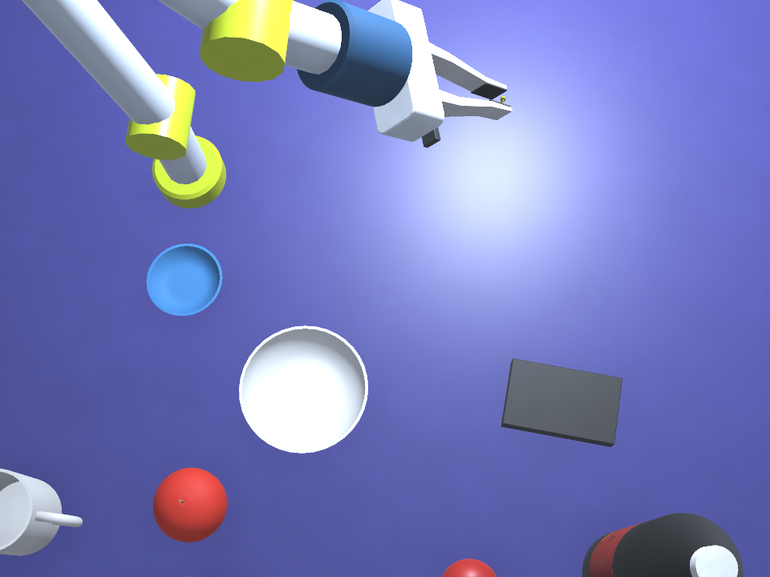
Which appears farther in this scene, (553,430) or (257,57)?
(553,430)

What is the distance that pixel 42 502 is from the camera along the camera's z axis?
0.97 meters

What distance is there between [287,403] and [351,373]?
7.7 centimetres

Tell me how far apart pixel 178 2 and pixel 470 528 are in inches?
23.97

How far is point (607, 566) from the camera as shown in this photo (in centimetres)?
86.3

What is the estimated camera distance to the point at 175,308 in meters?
1.08

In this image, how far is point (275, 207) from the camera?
1.12 meters

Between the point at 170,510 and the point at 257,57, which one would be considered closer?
the point at 257,57

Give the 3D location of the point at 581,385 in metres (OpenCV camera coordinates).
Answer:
(0.209, 0.103, 1.029)

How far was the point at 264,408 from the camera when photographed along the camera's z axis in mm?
1040

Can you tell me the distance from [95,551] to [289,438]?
9.16 inches

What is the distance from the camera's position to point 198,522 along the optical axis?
956 mm

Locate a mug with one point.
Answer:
(38,518)

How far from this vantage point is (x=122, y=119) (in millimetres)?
1161

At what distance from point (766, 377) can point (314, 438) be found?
49.3cm

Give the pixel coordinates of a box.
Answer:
(562, 402)

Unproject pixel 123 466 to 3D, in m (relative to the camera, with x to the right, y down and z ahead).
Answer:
(-0.281, 0.190, 1.036)

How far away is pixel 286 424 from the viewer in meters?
1.04
